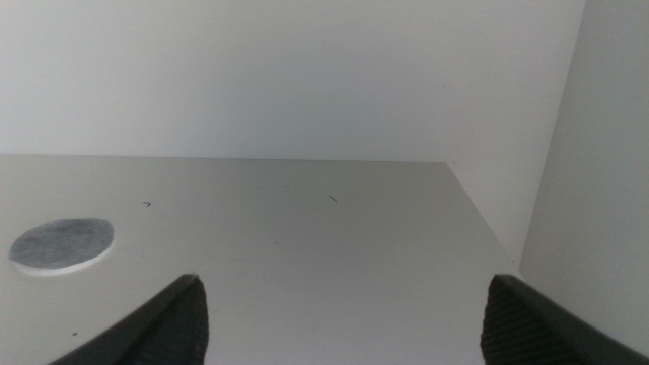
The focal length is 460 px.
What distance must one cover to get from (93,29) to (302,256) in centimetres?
39.7

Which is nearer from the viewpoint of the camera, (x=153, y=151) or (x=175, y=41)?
(x=175, y=41)

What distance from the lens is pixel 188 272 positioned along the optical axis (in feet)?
1.353

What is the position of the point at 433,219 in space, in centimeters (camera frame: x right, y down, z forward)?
(13.0, 3.9, 51.4)

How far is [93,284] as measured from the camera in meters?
0.392

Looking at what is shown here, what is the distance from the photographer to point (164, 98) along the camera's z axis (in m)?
0.617

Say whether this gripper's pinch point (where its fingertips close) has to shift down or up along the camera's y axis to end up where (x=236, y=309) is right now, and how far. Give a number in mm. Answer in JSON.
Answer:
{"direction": "down", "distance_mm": 68}

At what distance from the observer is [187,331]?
0.340 feet

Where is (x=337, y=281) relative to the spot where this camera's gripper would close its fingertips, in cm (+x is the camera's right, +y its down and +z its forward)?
(1.0, 5.4, 28.8)

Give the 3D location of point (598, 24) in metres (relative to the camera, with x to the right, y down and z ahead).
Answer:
(0.335, -0.191, 0.547)

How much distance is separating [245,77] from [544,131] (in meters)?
0.419

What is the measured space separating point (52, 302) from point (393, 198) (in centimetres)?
36.9

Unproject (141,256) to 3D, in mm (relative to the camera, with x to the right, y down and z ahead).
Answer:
(-165, 67, 431)

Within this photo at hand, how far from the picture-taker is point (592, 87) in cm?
55.6

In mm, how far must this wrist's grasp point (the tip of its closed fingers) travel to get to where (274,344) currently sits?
236

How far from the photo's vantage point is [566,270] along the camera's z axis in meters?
0.609

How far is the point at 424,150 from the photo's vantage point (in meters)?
0.657

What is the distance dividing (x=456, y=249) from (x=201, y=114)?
0.379 metres

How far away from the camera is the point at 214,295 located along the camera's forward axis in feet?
1.259

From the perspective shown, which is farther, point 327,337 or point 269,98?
point 269,98

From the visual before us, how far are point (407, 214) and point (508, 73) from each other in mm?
251

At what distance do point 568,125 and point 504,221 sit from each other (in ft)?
0.575

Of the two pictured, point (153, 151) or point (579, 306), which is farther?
point (153, 151)

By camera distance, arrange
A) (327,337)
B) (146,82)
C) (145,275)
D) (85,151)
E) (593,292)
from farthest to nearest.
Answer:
(85,151), (146,82), (593,292), (145,275), (327,337)

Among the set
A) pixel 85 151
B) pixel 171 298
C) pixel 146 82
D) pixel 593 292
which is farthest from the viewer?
pixel 85 151

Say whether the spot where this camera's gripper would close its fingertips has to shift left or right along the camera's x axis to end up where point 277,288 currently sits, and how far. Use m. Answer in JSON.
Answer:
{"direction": "left", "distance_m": 0.042}

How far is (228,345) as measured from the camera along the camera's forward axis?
33.3 centimetres
